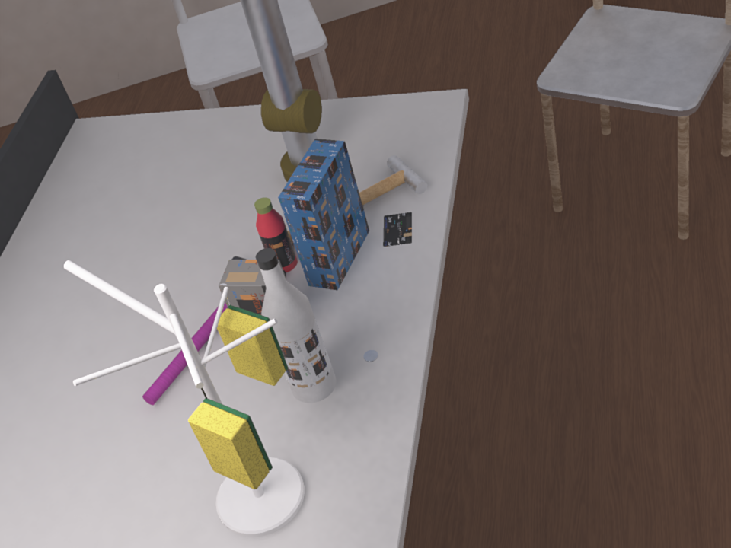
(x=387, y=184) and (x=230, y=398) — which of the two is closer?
(x=230, y=398)

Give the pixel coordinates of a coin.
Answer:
[371, 355]

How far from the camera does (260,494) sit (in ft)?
5.327

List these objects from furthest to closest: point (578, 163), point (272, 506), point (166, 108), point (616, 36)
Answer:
1. point (166, 108)
2. point (578, 163)
3. point (616, 36)
4. point (272, 506)

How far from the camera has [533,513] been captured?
2.515 meters

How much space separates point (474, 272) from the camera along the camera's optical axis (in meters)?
3.114

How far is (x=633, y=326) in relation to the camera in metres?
2.849

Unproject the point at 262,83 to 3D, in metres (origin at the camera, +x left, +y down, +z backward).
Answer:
(0.387, -0.716, -4.048)

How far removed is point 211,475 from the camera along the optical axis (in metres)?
1.693

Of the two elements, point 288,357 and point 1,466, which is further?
point 1,466

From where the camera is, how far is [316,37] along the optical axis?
331.8cm

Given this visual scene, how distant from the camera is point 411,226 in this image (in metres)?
2.009

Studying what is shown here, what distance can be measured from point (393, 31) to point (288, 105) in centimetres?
217.4

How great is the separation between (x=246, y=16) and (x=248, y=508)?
87.3 centimetres

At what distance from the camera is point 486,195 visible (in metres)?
3.340

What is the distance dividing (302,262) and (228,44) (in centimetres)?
167.6

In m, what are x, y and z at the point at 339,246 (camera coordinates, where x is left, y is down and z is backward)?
(0.045, -0.048, -1.914)

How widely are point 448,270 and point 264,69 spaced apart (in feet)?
4.177

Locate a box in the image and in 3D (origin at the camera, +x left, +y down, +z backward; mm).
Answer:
[324,213], at (70, -103, -1841)
